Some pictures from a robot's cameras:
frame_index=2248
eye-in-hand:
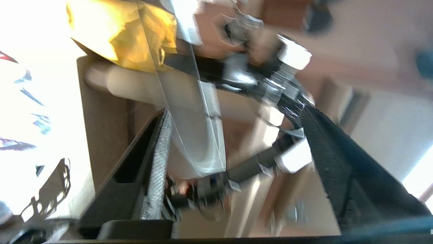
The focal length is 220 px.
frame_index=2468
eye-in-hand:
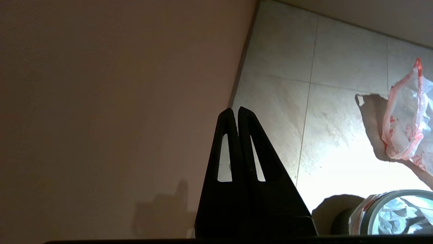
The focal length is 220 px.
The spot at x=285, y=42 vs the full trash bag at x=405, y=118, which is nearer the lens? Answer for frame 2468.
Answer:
the full trash bag at x=405, y=118
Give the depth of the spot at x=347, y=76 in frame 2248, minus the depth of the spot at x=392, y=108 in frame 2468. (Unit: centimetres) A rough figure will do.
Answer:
23 centimetres
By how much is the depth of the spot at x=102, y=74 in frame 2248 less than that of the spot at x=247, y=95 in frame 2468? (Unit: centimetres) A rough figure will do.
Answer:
15 centimetres
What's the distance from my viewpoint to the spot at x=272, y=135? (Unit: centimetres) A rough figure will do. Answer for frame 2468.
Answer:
89 centimetres
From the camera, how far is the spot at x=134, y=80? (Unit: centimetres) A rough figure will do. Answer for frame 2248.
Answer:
81 centimetres
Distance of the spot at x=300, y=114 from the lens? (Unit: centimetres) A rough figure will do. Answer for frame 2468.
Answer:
92 centimetres
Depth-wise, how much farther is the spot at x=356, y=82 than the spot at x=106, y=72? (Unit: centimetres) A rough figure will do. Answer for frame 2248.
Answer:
19 centimetres
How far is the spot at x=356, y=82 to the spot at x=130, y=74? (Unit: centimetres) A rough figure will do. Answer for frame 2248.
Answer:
99 centimetres
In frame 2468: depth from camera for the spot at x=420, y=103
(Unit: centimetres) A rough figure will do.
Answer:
61 centimetres
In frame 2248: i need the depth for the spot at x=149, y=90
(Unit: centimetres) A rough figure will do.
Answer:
80 centimetres
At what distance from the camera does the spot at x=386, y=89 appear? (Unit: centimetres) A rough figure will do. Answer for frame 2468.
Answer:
92 centimetres
